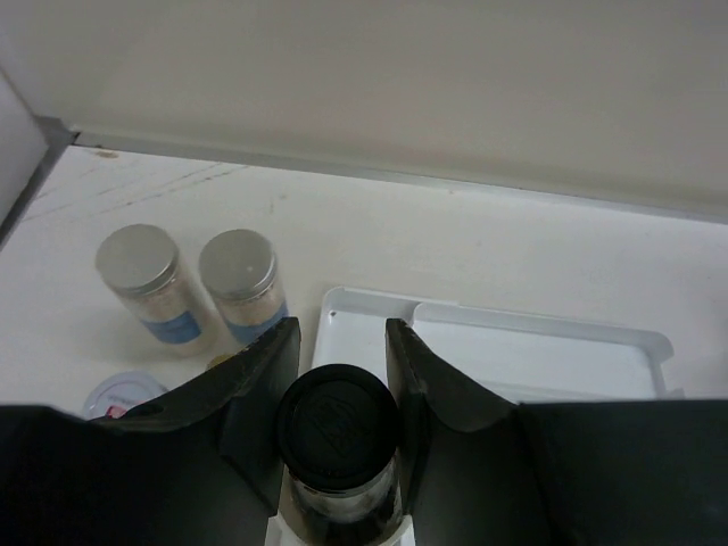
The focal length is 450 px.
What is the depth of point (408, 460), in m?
0.09
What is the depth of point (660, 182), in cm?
56.6
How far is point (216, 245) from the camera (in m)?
0.34
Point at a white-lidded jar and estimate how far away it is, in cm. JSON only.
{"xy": [140, 264], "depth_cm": 32.9}
